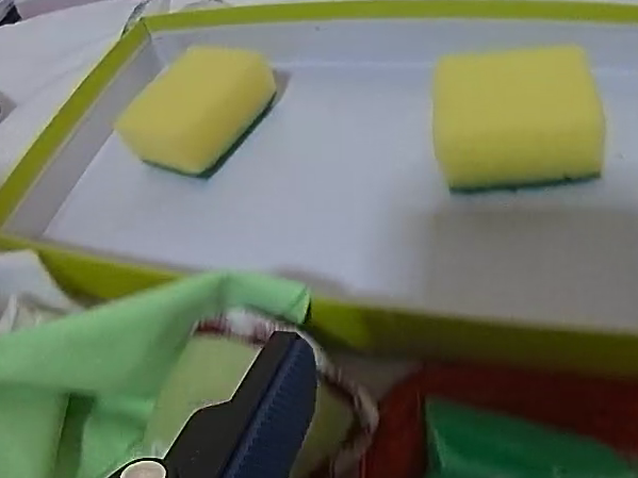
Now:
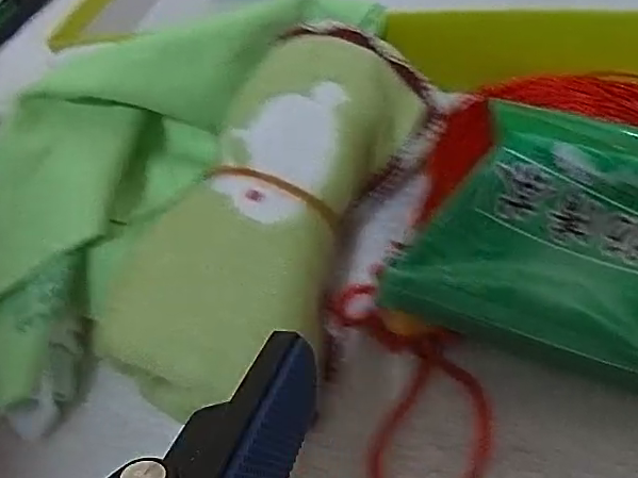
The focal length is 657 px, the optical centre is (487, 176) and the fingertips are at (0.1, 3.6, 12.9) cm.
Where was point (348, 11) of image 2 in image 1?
[271, 297]
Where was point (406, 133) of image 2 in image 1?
[336, 443]
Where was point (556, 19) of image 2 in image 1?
[497, 321]
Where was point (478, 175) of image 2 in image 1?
out of view
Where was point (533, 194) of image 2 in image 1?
out of view
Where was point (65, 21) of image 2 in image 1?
out of view
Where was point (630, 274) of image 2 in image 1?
out of view
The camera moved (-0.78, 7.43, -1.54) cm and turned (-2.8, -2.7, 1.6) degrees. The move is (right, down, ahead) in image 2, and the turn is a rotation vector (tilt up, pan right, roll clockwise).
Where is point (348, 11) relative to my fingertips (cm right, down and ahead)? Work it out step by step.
Same point in image 1: (271, 297)
Lens distortion: small
Corrected for the turn = (271, 297) rotated by (2.8, 2.7, -1.6) degrees = (309, 268)
Disparity in y = 268 − 11 = 257 px
Pixels from centre = 268 − 176 = 92 px
Depth = (focal length × move down − pixels from centre × move ahead) / disparity = (657 × 7.43 − 92 × (-1.54)) / 257 = (4881.51 − (-141.68)) / 257 = 5023.19 / 257 = 19.5 cm
Right of the camera ≈ -4.3 cm
Down from the camera ≈ -5.1 cm
Offset = (right, down, depth) − fingertips = (-4.3, -5.1, 19.5) − (0.1, 3.6, 12.9) = (-4.4, -8.7, 6.6) cm
Would closing now pinch that exact spot? no
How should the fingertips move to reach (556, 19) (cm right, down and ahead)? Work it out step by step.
Same point in image 1: (497, 321)
Lens distortion: small
Corrected for the turn = (497, 321) rotated by (2.8, 2.7, -1.6) degrees = (531, 287)
Disparity in y = 287 − 19 = 268 px
Pixels from centre = 287 − 176 = 111 px
Depth = (focal length × move down − pixels from centre × move ahead) / disparity = (657 × 7.43 − 111 × (-1.54)) / 268 = (4881.51 − (-170.94)) / 268 = 5052.45 / 268 = 18.9 cm
Right of the camera = (x − centre x) × depth / focal length = (556 − 487) × 18.9 / 657 = 2.0 cm
Down from the camera = (y − centre y) × depth / focal length = (19 − 176) × 18.9 / 657 = -4.5 cm
Offset = (right, down, depth) − fingertips = (2.0, -4.5, 18.9) − (0.1, 3.6, 12.9) = (1.9, -8.1, 6.0) cm
Would closing now pinch that exact spot? no
